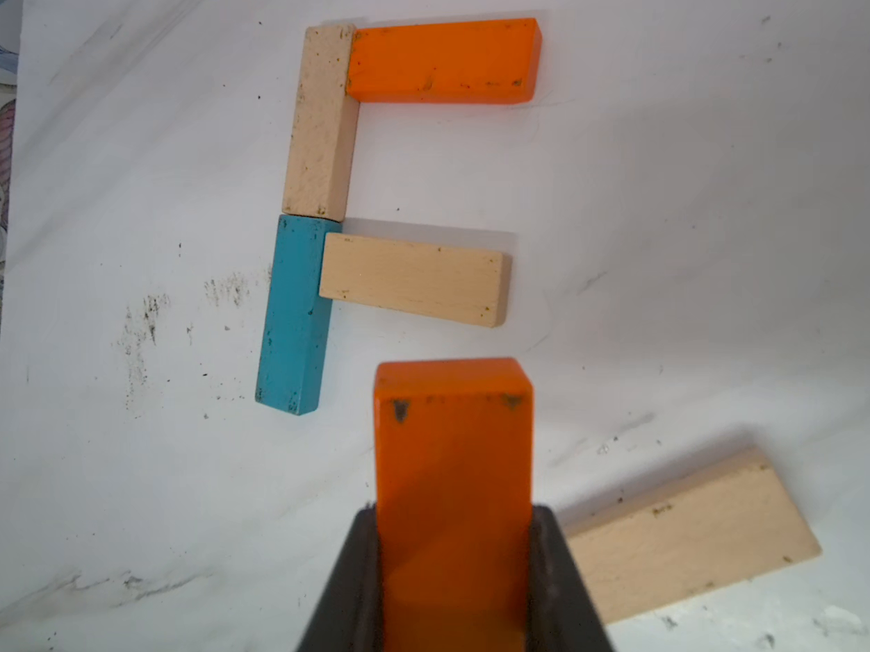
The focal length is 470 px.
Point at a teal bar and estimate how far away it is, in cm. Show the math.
Location: (295, 314)
Opposite edges: (266, 310), (329, 319)
Size in pixels = √((329 − 266)² + (319 − 310)²) = 64 px
Real size ≈ 3.3 cm
Distance from the camera = focal length × real size ÷ size in pixels = 470 × 3.3 ÷ 64 = 24.2 cm
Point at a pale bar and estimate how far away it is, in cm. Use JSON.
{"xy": [413, 280], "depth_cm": 20.4}
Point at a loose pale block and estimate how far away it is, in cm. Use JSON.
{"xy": [691, 537], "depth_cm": 15.5}
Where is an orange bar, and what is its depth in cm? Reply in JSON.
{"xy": [445, 61], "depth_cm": 20.4}
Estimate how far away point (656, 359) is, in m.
0.176
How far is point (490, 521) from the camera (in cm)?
8.0
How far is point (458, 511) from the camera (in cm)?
8.0
